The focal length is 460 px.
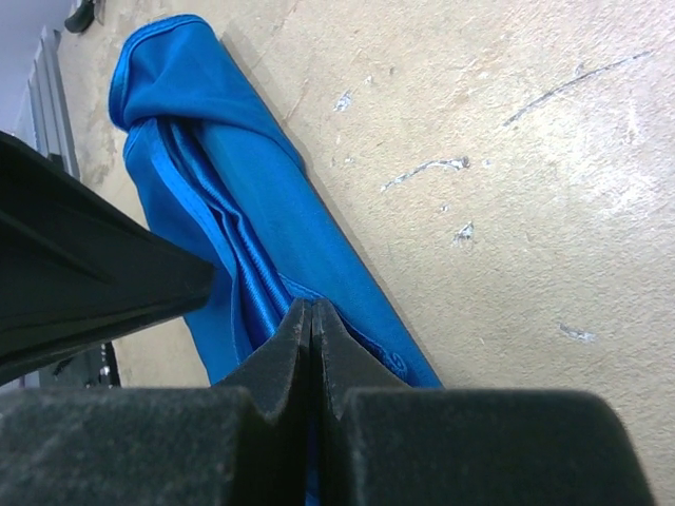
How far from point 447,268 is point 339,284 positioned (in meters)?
0.04

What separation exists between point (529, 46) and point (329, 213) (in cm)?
7.9

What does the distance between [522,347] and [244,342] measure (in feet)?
0.32

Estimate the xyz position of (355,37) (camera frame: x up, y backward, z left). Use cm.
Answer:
(7.7, -16.6, -0.6)

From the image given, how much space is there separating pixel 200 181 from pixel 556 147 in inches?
5.28

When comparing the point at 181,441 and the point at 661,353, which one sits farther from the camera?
the point at 661,353

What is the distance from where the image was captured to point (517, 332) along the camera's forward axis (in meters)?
0.12

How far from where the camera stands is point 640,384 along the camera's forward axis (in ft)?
0.32

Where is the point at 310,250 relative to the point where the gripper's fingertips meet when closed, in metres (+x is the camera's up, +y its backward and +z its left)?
(0.019, -0.008, 0.001)

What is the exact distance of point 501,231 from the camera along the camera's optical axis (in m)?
0.12

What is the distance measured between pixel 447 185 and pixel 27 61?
0.60 meters

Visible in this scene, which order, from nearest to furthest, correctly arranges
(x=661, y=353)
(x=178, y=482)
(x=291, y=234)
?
(x=178, y=482), (x=661, y=353), (x=291, y=234)

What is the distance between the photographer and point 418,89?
144 millimetres

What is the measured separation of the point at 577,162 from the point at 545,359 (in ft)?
0.15

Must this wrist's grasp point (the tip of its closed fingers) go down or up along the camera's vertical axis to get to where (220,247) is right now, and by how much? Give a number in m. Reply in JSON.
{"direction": "up", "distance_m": 0.020}

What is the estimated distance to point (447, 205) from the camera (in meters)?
0.13

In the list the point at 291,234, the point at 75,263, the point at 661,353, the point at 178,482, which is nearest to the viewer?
the point at 178,482

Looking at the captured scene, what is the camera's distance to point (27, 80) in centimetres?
54.2

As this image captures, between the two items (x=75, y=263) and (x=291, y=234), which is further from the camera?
(x=291, y=234)

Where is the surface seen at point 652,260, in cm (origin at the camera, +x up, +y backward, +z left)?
(-0.2, -9.8, -6.6)

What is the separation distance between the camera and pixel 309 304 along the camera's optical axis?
0.447 feet

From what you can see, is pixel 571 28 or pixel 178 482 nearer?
pixel 178 482

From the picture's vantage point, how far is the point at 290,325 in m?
0.12

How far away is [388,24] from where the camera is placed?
15.5 centimetres

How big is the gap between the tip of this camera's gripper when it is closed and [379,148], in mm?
57

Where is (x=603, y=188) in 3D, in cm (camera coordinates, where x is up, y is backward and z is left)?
(1.5, -10.6, -6.0)

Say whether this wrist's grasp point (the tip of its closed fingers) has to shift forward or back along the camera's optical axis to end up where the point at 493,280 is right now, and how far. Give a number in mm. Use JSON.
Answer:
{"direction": "back", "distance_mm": 28}
